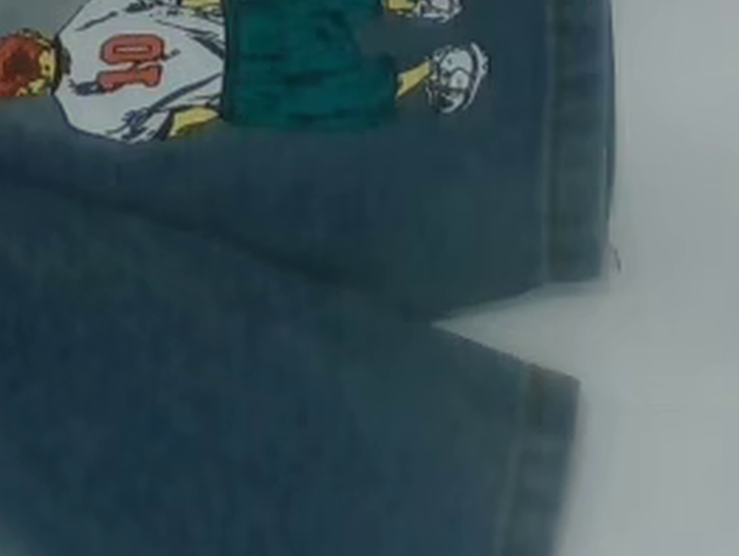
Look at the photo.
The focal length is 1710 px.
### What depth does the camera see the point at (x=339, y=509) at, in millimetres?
509 millimetres.

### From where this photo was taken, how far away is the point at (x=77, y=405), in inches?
21.0 inches.

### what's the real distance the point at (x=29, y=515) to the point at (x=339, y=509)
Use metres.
0.097 metres.

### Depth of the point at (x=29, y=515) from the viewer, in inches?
20.6 inches.

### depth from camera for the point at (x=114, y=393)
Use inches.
20.9 inches.

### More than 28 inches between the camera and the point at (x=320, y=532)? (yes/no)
No.

